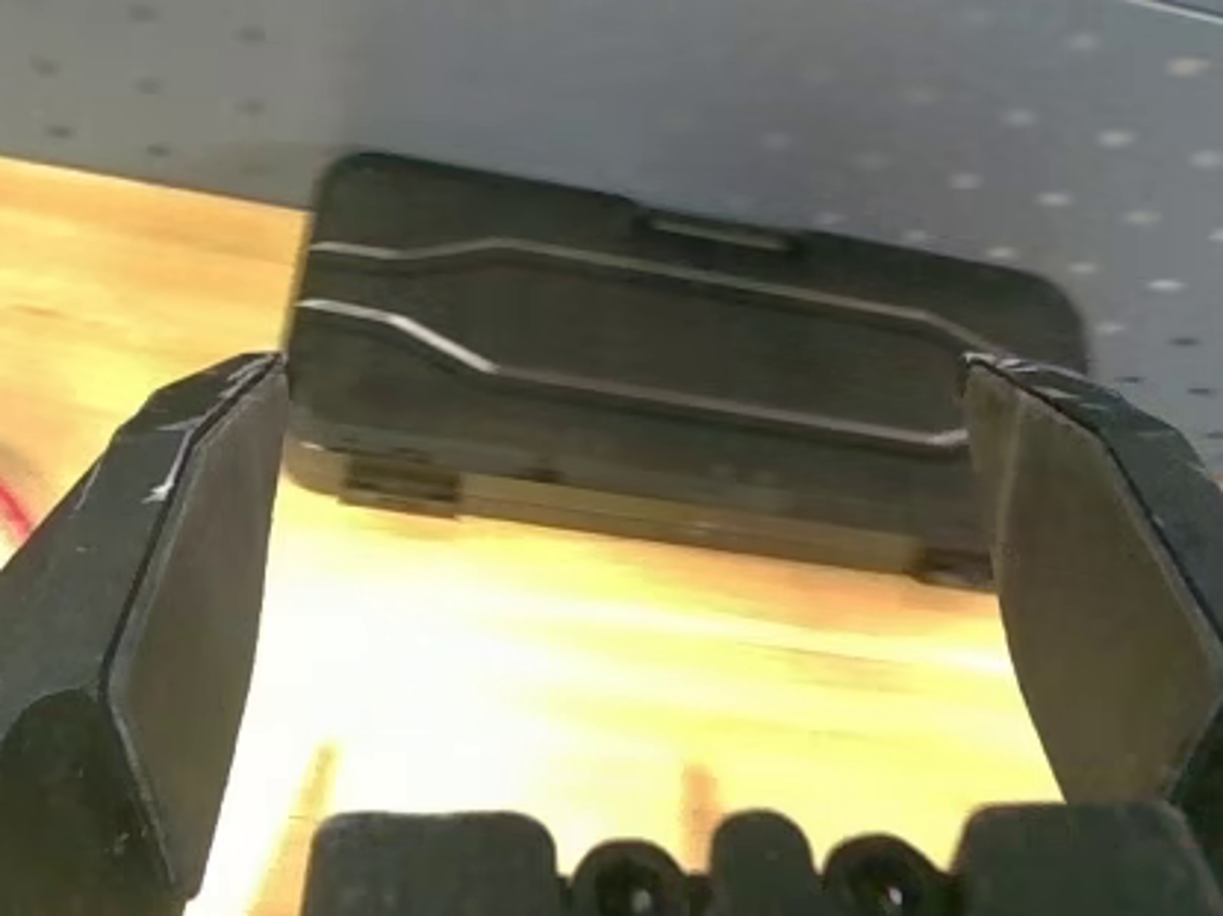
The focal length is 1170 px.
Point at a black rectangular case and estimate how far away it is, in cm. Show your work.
Pixel: (655, 369)
Edges: (654, 539), (711, 220)
Size in the image = √((711 − 654)² + (539 − 220)²) = 324 px
Real size ≈ 8.0 cm
Depth = focal length × real size / size in the image = 1170 × 8.0 / 324 = 28.9 cm
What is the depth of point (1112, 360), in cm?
34.4
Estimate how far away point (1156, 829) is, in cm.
6.2
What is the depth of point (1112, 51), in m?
0.244
